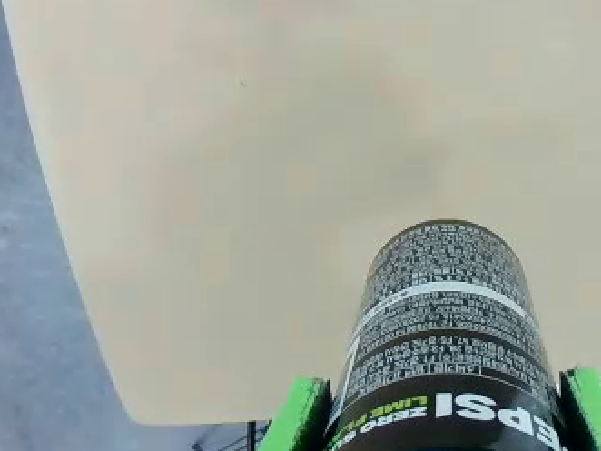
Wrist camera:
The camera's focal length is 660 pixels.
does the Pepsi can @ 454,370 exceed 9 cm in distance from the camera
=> yes
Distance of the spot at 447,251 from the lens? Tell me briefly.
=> Roughly 17.6 cm from the viewpoint.
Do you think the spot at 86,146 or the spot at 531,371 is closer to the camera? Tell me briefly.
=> Looks like the spot at 531,371.
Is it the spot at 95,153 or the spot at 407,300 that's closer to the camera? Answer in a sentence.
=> The spot at 407,300 is in front.
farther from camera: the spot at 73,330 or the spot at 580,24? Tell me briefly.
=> The spot at 73,330, by depth.
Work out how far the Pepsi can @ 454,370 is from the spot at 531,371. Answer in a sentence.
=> I get 1.9 cm.
